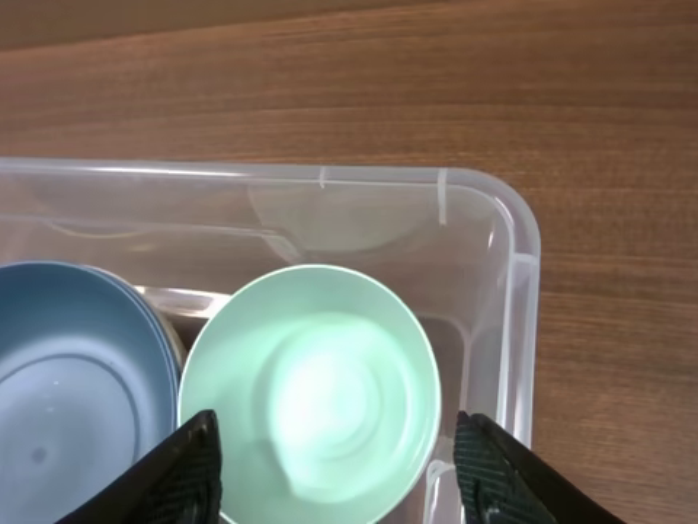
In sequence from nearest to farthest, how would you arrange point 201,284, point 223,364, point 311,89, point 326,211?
point 326,211 < point 223,364 < point 201,284 < point 311,89

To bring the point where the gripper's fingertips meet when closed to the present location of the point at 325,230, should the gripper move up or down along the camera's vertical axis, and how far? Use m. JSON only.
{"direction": "up", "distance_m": 0.048}

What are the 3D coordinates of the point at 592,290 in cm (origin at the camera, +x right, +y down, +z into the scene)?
(13.9, 1.6, 26.7)

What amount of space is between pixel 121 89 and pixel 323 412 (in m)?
0.337

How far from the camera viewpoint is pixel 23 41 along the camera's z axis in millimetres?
467

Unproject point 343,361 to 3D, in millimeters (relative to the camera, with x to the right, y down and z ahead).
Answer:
(-3, 54, 255)

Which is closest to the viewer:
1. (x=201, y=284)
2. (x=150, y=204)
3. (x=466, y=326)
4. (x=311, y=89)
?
(x=150, y=204)

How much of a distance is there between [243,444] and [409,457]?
0.084 m

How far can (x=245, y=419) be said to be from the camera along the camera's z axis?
0.249m

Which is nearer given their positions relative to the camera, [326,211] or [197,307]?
[326,211]

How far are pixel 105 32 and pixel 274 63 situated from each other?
189 mm

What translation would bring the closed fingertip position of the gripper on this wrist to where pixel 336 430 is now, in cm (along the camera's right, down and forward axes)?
(-0.6, 5.2, 14.9)

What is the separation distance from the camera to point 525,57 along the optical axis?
333 millimetres

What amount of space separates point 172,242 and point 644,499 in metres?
0.269

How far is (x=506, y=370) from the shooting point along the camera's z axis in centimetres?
13.6

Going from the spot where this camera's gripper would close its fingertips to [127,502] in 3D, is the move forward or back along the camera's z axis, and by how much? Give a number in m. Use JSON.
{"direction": "back", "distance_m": 0.036}

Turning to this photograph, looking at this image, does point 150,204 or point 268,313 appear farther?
point 268,313

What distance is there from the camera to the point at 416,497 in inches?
9.73

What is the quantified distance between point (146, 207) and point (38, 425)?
0.166m

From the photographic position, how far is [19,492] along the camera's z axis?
0.875 ft

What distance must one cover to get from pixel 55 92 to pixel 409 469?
0.445 meters

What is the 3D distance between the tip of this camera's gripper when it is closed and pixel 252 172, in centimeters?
11.6

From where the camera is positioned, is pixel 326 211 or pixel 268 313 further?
pixel 268 313

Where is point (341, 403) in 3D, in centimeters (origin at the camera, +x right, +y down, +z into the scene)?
(-0.4, 7.5, 24.9)

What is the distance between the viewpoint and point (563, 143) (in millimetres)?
303

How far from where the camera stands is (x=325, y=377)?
255 mm

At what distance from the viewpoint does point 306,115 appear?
35.6cm
